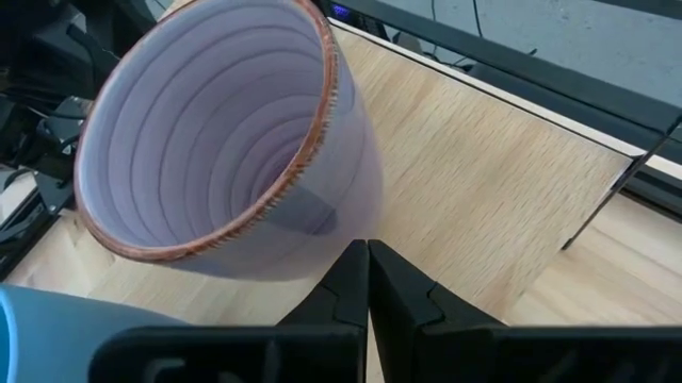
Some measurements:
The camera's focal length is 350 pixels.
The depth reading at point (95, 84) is 6.6 inches.
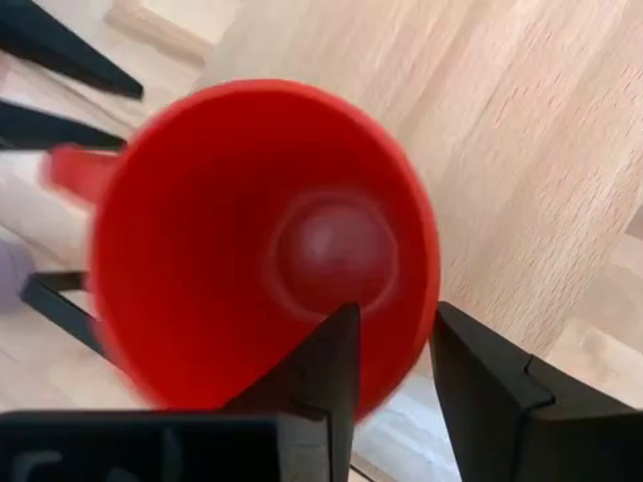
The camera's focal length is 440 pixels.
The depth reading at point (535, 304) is 6.7 inches.
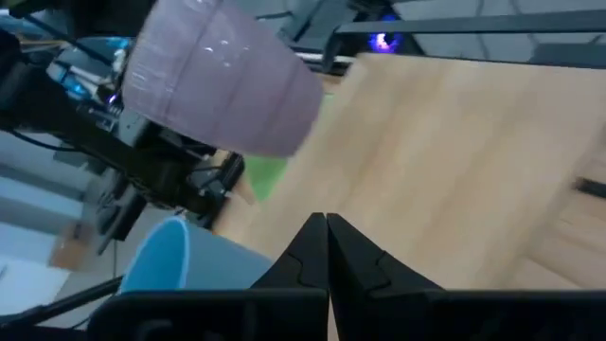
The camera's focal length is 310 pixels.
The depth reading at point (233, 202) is 25.4 inches.
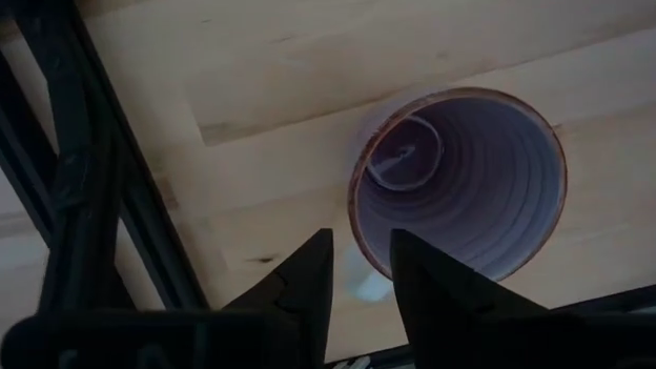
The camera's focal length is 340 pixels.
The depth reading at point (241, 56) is 8.7 inches.
